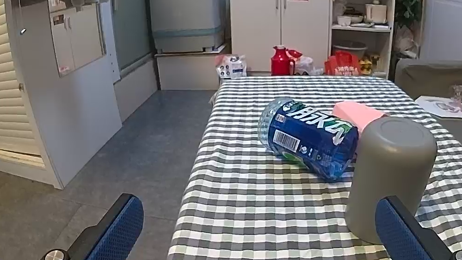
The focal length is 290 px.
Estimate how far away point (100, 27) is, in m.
1.294
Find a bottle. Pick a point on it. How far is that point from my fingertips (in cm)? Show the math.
Where the fingertips would meet: at (258, 191), depth: about 13.1 cm
Bottle: at (298, 132), depth: about 31.6 cm
Ahead = object depth - fingertip depth = 31.6 - 13.1 = 18.5 cm
Right of the fingertips: about 4.4 cm
Down from the fingertips: about -1.7 cm
Straight-line distance = sqrt(ahead^2 + right^2 + down^2) = sqrt(18.5^2 + 4.4^2 + (-1.7)^2) = 19.1 cm
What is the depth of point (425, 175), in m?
0.199
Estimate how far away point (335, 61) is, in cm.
185.8
